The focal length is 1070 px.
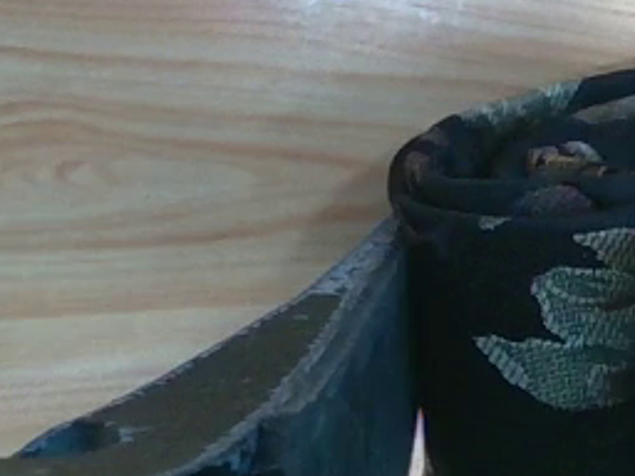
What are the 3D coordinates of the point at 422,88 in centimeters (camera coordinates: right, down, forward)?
(1.4, -2.1, 14.9)

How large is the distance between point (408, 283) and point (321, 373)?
36 mm

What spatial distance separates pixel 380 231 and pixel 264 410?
51 mm

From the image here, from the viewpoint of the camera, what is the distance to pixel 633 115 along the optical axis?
146 millimetres

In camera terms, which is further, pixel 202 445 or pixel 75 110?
pixel 75 110

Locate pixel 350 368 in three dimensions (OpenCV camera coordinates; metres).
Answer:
(0.003, 0.012, 0.101)

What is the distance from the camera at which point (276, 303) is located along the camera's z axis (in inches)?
6.02

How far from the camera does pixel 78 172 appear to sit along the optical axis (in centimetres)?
13.8

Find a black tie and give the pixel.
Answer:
(579, 363)

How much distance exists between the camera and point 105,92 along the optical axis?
0.136 meters

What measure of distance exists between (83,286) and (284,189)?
2.7 centimetres

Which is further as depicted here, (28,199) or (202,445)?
(28,199)

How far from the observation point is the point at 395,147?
0.494 ft

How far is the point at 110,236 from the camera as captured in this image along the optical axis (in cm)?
14.2

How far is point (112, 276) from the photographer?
144 mm

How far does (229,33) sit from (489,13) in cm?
3.6

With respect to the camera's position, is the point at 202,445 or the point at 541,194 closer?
the point at 202,445

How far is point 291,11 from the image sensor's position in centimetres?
13.9
